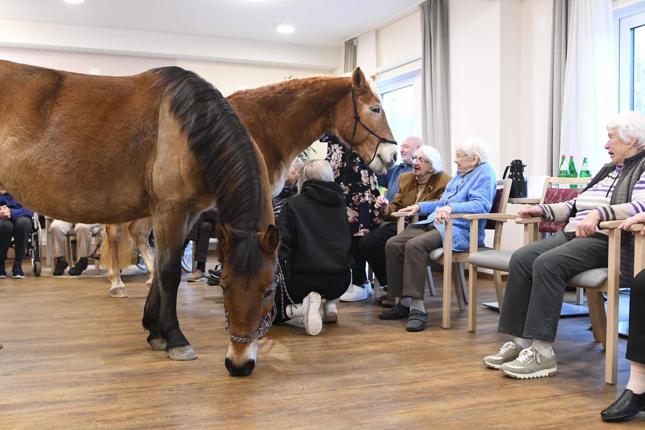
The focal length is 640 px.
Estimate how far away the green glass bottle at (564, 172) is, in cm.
437.4
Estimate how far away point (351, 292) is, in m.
4.74
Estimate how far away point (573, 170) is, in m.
4.43
